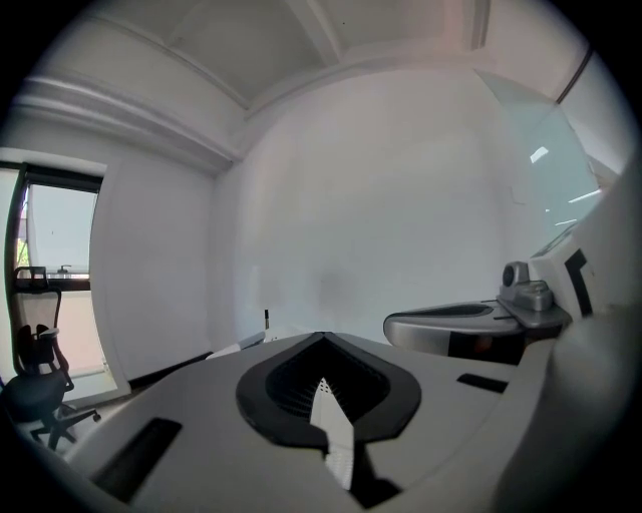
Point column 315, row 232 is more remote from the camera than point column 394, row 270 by 161 mm.
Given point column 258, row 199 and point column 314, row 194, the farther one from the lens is point column 258, row 199.
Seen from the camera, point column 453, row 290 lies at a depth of 533 mm.
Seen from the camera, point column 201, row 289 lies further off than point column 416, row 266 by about 626 mm.
